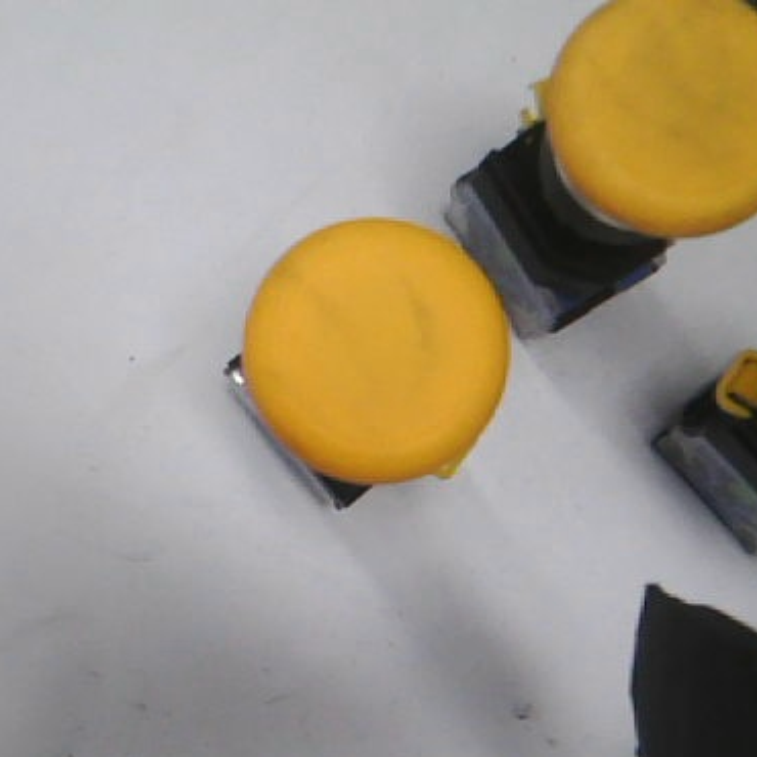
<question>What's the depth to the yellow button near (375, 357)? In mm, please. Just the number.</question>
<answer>140</answer>
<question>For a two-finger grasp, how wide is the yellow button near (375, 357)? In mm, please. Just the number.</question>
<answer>37</answer>
